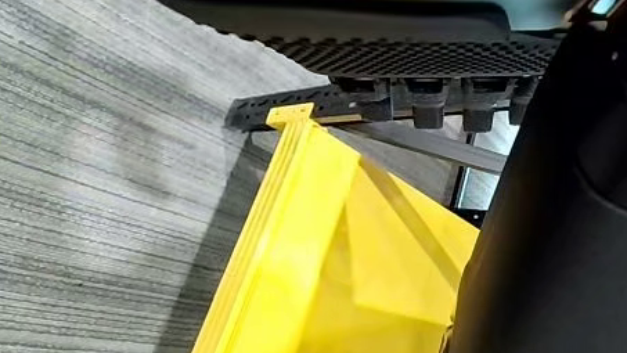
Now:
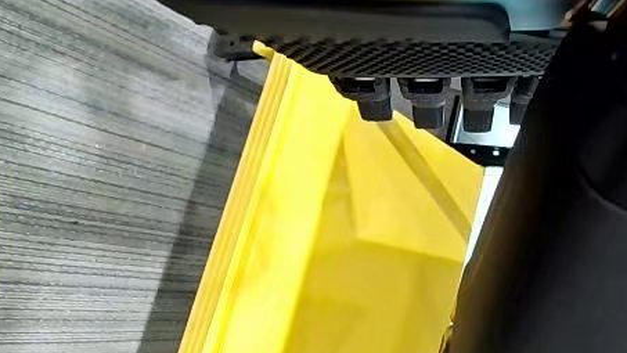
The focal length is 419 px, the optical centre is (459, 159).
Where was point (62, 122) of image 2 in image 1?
[79, 187]
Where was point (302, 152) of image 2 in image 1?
[303, 218]
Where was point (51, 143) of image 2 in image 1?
[67, 207]
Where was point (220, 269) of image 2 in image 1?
[213, 335]
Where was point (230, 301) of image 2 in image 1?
out of view
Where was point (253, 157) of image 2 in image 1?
[255, 222]
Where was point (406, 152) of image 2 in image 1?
[406, 218]
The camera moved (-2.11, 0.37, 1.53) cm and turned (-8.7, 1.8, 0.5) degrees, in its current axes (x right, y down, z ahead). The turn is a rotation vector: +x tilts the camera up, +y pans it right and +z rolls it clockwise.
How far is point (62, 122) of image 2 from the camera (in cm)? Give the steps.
Match in image 1: (79, 187)
Lens distortion: small
Without the rotation = (79, 187) rotated by (8.7, -1.8, -0.5) degrees = (54, 127)
Shift in x = 54 - 62 = -8 px, too small to triangulate
Depth ≈ 45.3 cm
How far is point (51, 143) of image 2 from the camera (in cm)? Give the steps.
Match in image 1: (67, 207)
Lens distortion: small
Without the rotation = (67, 207) rotated by (8.7, -1.8, -0.5) degrees = (44, 147)
Shift in x = 44 - 51 = -7 px, too small to triangulate
Depth ≈ 44.7 cm
